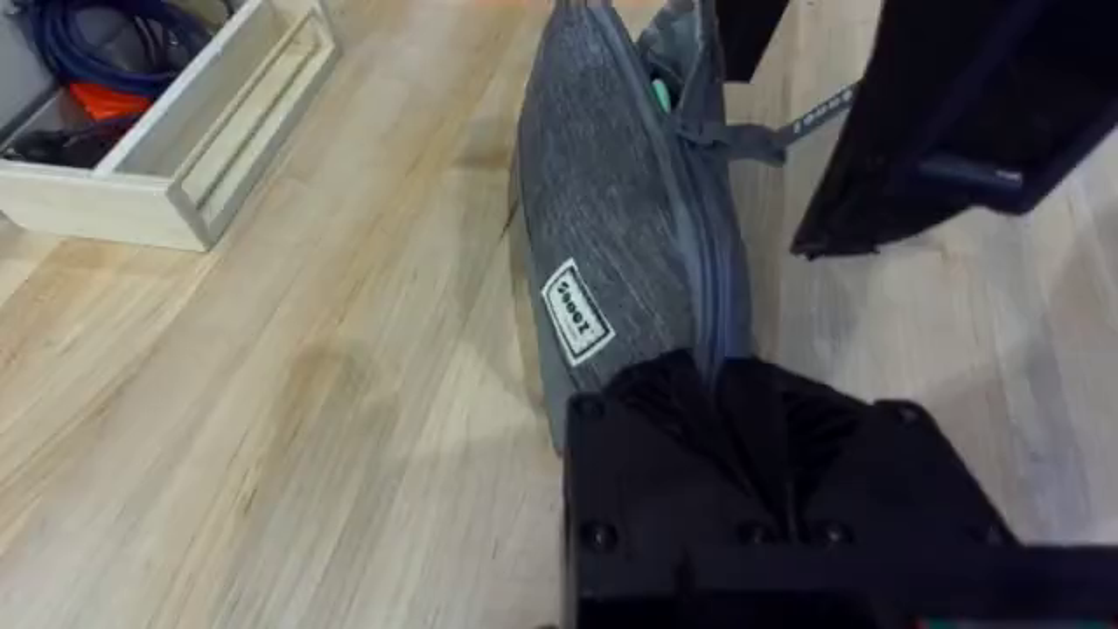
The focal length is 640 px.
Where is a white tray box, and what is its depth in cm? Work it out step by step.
Pixel: (177, 140)
Edge pixels: (57, 234), (333, 56)
Span in pixels = √((333 − 57)² + (234 − 56)²) = 328 px
Physical span ≈ 18.8 cm
Depth = focal length × physical span ÷ span in pixels = 640 × 18.8 ÷ 328 = 36.7 cm
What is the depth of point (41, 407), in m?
0.274
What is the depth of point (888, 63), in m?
0.123
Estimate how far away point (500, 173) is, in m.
0.349
